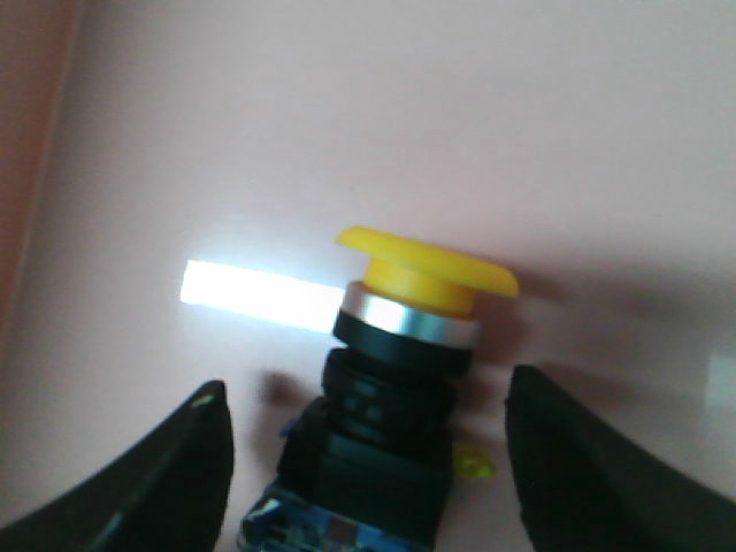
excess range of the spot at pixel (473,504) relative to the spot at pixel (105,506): 64 millimeters
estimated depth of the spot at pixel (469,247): 141 millimeters
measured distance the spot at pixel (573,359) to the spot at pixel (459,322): 39 millimeters
